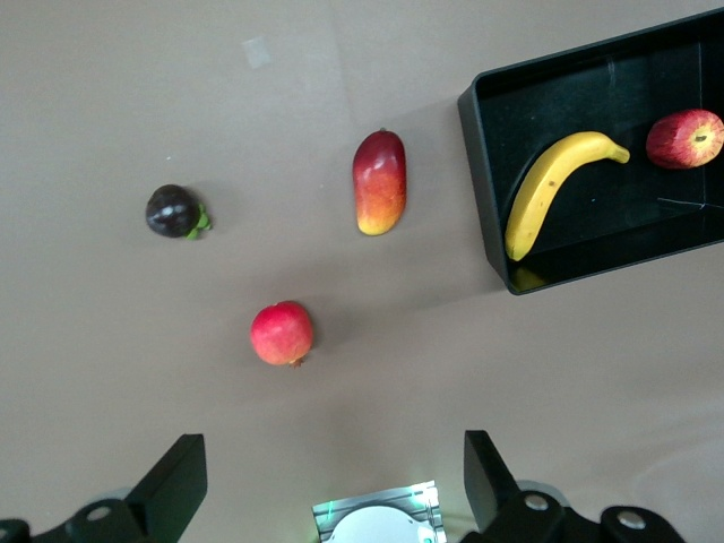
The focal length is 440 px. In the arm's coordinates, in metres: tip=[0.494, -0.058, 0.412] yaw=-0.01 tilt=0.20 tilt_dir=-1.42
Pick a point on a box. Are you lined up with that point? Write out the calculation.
Box: at (482, 181)
Going straight down, the gripper lands at: (346, 232)
Error right in the picture ~ 0.156 m
Error up in the picture ~ 0.066 m
Picture right, in the arm's axes = (cos(yaw), sin(yaw)) = (cos(-0.01), sin(-0.01)) = (1.000, -0.010)
Picture up, in the arm's axes = (-sin(yaw), cos(yaw)) = (0.010, 1.000)
Move = error right * picture right + error up * picture up = 0.156 * (1.000, -0.010) + 0.066 * (0.010, 1.000) = (0.157, 0.064) m
New position = tip + move = (0.494, -0.058) + (0.157, 0.064) = (0.651, 0.006) m
Length of the move = sqrt(0.157**2 + 0.064**2) = 0.170 m
Lined up (within 0.02 m)? 0.170 >= 0.02, so no
